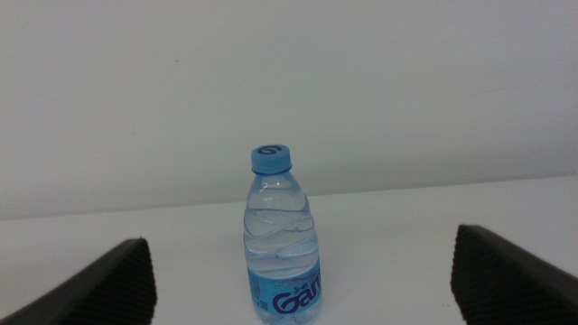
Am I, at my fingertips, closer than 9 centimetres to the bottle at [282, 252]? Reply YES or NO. NO
